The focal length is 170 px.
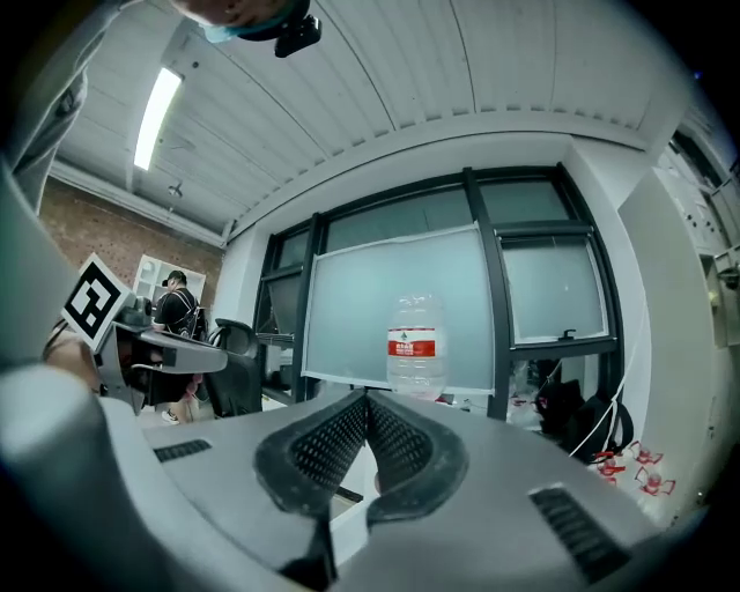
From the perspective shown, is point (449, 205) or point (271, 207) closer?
point (449, 205)

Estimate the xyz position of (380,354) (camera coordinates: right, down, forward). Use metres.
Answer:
(0.096, 0.414, 1.307)

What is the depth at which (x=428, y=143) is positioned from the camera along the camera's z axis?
1.139 m

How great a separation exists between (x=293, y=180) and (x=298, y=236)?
29.22 inches

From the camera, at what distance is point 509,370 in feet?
2.703

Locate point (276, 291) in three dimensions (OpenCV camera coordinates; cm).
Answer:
(-118.5, -11.2, 211.5)

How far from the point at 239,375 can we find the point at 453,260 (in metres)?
1.436

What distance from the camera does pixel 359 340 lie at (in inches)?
55.63

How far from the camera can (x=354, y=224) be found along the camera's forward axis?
183.7 cm

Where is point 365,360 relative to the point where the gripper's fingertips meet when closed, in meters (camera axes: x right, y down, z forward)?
(-0.013, 0.422, 1.244)

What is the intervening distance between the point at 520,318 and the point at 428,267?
738 mm

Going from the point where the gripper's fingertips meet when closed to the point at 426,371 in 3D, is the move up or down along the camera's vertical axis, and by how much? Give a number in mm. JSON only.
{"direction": "down", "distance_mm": 192}

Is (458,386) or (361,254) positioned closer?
(458,386)

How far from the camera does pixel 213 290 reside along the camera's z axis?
2363mm

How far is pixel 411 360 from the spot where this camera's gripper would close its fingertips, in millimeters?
521

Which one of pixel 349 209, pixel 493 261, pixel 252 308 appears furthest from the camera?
pixel 252 308

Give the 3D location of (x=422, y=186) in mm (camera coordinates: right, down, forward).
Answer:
(520, -1093, 1465)

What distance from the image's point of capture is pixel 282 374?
1905 millimetres

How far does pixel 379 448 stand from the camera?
0.087m

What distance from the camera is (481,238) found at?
43.26 inches

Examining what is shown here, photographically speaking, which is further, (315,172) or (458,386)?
(315,172)

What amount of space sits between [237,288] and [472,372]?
2.654 metres

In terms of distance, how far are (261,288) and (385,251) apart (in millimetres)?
1751

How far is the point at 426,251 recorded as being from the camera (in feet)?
4.355

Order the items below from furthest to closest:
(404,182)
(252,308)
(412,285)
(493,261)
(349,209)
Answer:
(252,308), (349,209), (404,182), (412,285), (493,261)

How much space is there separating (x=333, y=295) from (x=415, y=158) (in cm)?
143.5

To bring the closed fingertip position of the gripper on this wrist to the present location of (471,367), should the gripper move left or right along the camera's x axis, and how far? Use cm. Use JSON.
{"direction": "right", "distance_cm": 67.9}
